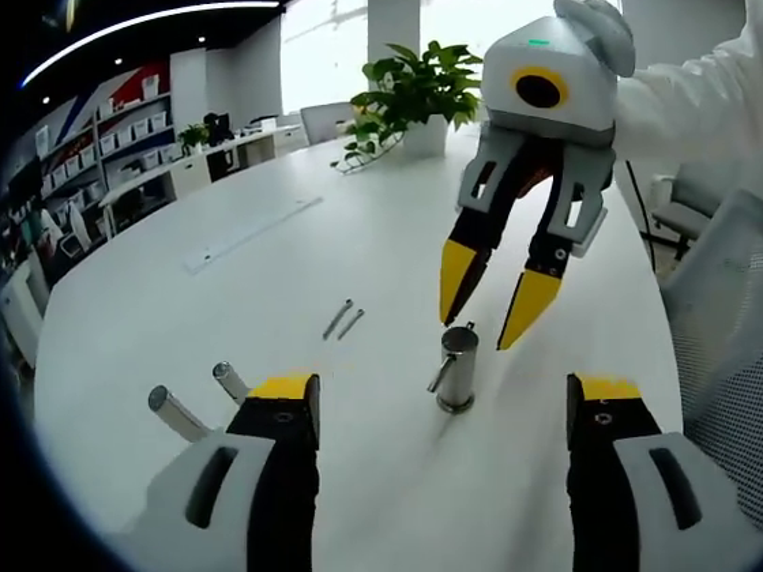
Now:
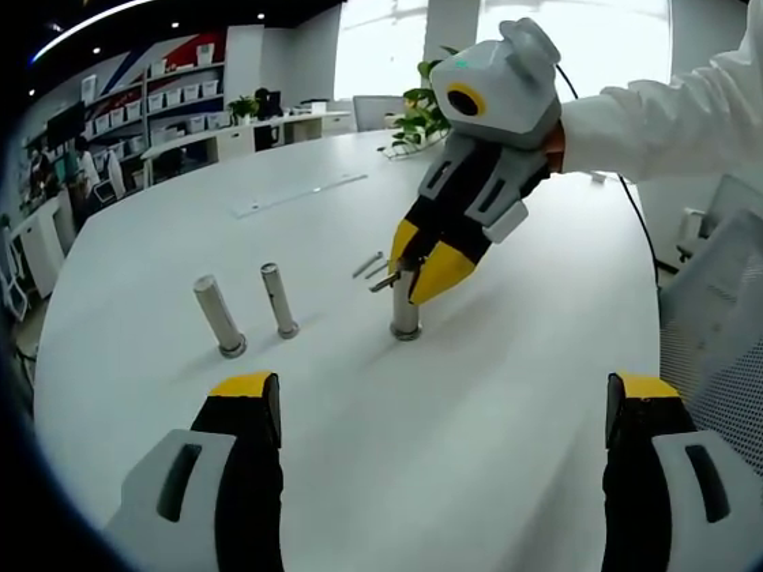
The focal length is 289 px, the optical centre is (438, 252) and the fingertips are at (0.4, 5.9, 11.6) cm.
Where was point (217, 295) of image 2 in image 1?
[174, 403]
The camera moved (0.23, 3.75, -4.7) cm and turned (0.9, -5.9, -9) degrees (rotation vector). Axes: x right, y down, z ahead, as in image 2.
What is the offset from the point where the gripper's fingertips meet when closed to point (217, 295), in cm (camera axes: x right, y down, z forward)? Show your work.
Same point in image 1: (174, 403)
Lens distortion: too large to triangulate
Depth: about 15.8 cm
Right of the camera: about -15.5 cm
Down from the camera: about 3.1 cm
From the fingertips = (right, down, depth) - fingertips = (-15.5, 3.1, 15.8) - (0.4, 5.9, 11.6) = (-15.9, -2.8, 4.2) cm
Between the fingers? no
